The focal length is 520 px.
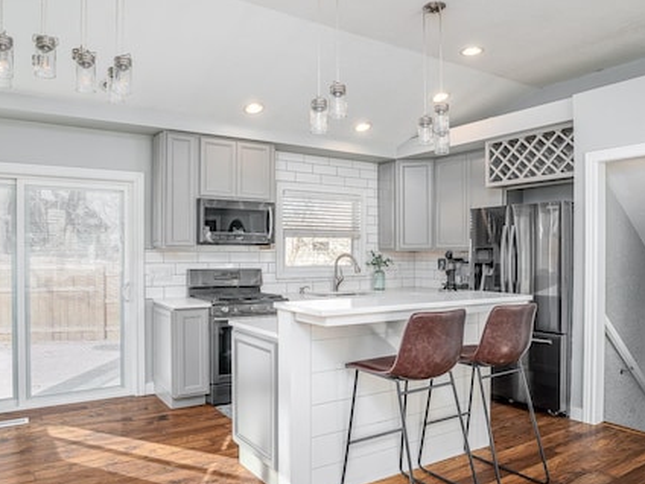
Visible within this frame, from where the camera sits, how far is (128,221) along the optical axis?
461 centimetres

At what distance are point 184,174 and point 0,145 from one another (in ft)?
4.74

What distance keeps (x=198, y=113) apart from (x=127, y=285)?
165 centimetres

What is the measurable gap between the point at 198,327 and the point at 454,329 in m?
2.43

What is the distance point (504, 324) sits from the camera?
2772 mm

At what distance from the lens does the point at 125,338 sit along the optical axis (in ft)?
15.1

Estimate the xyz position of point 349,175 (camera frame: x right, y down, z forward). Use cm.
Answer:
(29, -73, 585)

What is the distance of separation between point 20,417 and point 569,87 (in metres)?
5.35

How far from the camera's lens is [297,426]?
2.60m

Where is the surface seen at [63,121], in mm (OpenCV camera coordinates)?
(-2094, -972, 4145)

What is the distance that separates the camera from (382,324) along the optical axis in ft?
9.78

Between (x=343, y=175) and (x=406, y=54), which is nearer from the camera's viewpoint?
(x=406, y=54)

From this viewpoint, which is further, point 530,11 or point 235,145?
point 235,145

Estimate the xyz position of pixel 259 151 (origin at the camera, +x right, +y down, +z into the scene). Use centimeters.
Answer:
(-60, -85, 492)

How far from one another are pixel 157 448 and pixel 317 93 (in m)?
3.00

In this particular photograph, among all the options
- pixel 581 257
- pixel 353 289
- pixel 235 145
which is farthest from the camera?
pixel 353 289

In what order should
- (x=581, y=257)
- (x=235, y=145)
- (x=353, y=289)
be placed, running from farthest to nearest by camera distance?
(x=353, y=289)
(x=235, y=145)
(x=581, y=257)

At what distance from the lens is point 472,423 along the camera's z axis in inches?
135

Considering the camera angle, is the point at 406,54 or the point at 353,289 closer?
the point at 406,54

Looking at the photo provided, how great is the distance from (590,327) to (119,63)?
3619 mm

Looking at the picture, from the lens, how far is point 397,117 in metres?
5.20

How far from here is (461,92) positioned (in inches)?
190

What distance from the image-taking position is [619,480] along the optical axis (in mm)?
2945
